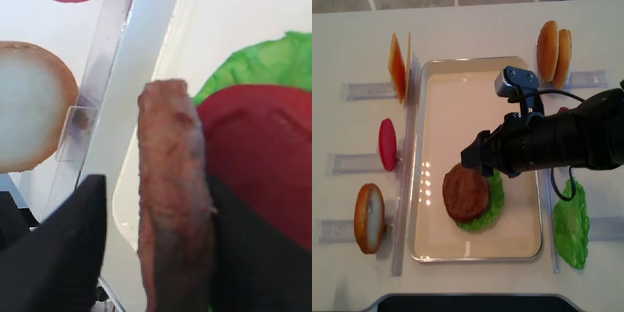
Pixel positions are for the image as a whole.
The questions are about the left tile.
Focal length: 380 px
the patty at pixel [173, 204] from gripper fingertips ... 1.2 inches
